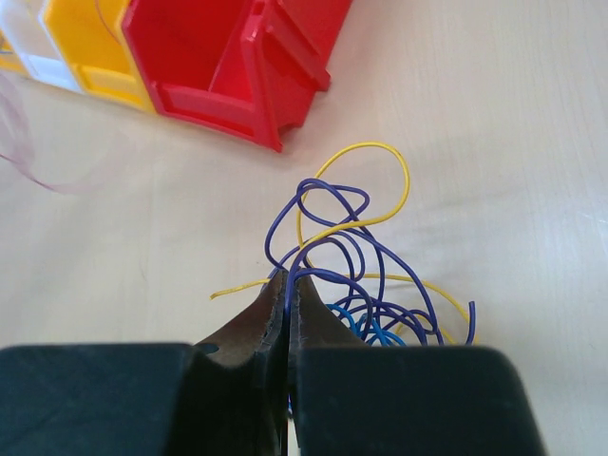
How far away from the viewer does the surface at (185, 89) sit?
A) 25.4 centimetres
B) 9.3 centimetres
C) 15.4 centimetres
A) 25.4 centimetres

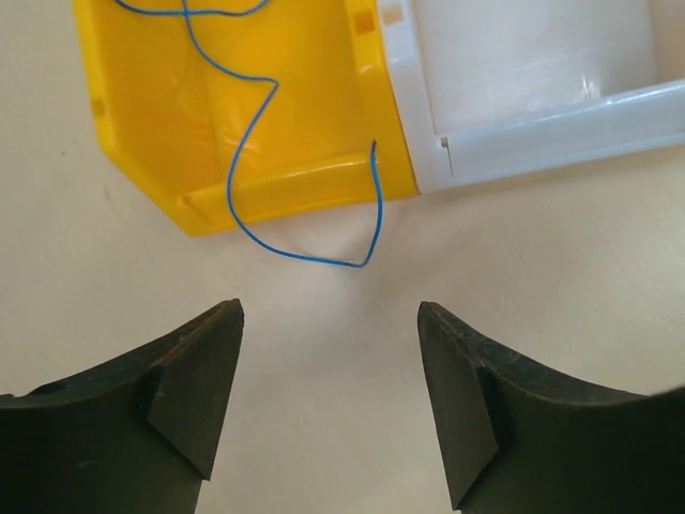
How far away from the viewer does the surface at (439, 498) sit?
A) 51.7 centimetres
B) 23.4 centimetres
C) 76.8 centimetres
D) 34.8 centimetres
B) 23.4 centimetres

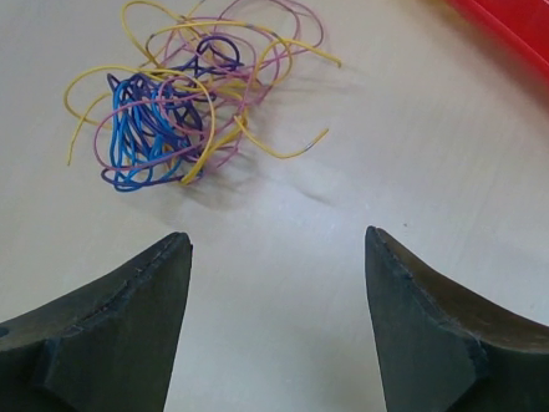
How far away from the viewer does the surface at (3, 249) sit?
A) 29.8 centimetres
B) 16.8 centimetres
A) 29.8 centimetres

